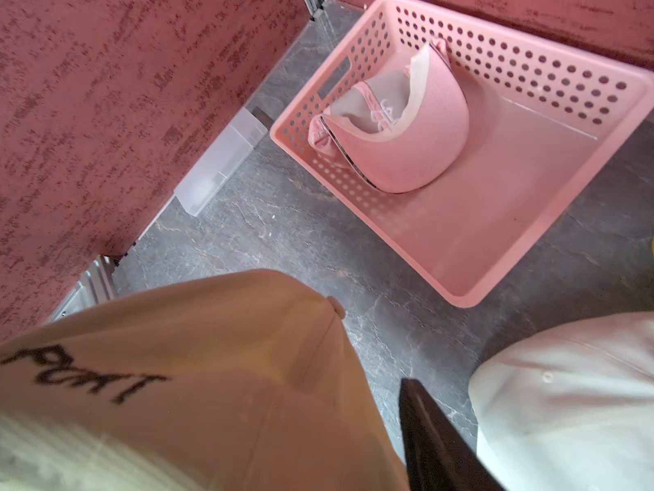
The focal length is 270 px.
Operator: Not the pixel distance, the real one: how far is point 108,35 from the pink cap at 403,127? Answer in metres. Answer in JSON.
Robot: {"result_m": 0.487}
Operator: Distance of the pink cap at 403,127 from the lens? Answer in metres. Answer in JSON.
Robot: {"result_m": 0.382}
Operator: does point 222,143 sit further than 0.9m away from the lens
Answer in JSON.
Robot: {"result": false}
